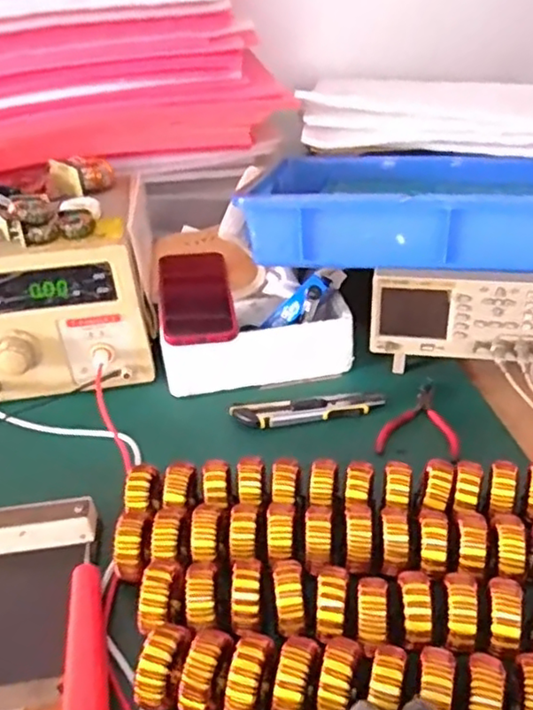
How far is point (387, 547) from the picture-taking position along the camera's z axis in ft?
1.471

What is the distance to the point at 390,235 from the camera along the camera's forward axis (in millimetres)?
632

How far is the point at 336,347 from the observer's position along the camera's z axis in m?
0.705

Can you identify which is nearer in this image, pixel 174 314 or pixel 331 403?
pixel 331 403

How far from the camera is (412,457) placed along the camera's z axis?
23.47 inches

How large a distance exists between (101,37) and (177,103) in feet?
0.367

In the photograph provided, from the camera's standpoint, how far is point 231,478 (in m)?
0.518

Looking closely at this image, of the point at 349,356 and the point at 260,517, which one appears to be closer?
the point at 260,517

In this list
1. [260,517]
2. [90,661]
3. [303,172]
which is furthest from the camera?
[303,172]

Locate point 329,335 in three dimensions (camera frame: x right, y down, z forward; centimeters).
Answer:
(7.1, -2.0, 70.0)

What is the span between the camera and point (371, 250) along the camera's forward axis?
641 mm

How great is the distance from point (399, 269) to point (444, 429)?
0.554 feet

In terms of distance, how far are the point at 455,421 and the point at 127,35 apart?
0.599 m

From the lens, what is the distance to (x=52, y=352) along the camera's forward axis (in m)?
0.676

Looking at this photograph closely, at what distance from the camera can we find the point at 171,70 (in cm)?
84.1

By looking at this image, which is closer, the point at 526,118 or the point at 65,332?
the point at 65,332

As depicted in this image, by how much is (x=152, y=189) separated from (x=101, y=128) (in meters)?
0.095

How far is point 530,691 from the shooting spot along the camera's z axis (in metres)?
0.342

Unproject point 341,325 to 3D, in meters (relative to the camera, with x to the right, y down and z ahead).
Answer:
(0.083, -0.032, 0.699)

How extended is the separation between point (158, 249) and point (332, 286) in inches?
8.93

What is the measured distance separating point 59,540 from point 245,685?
21.6 cm

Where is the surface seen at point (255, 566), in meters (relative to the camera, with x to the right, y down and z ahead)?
(-0.008, 0.150, 0.437)

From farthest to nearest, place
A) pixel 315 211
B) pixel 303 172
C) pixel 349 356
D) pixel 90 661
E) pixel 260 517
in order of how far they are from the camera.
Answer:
1. pixel 303 172
2. pixel 349 356
3. pixel 315 211
4. pixel 260 517
5. pixel 90 661
